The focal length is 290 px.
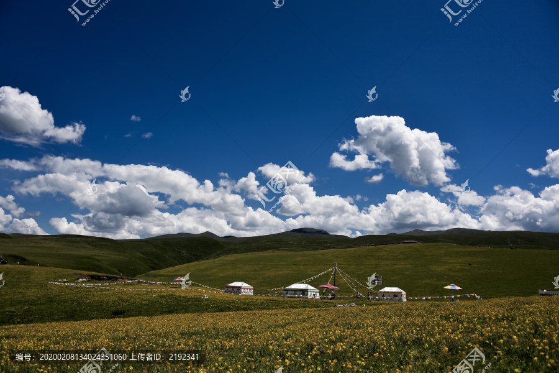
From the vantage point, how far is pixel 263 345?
13109mm

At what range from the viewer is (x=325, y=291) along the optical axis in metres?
70.5

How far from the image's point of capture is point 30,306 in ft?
120

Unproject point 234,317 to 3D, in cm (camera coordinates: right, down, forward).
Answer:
(-373, 1087, 2430)

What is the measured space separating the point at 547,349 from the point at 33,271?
7734 centimetres

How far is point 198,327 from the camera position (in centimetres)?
1875

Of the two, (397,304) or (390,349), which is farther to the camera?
(397,304)

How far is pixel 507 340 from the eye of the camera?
10445 mm

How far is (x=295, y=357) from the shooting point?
1146 cm

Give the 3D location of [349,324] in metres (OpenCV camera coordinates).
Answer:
(4.05, 8.01, 17.02)

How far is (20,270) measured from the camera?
190ft

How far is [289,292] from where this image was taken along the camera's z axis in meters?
64.3

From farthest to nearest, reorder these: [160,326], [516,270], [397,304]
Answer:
[516,270] → [397,304] → [160,326]

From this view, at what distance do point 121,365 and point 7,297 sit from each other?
41919 millimetres

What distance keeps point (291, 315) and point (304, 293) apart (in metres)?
40.2

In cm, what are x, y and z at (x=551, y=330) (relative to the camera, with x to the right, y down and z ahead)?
(979, 518, 1058)

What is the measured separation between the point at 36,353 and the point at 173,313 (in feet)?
81.3

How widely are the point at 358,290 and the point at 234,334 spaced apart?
2326 inches

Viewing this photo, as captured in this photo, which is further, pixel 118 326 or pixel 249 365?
pixel 118 326

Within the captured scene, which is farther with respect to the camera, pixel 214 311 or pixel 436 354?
pixel 214 311

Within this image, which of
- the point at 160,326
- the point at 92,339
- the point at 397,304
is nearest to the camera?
the point at 92,339

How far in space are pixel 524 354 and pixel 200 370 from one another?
10454mm

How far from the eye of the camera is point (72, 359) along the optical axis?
12.0 m
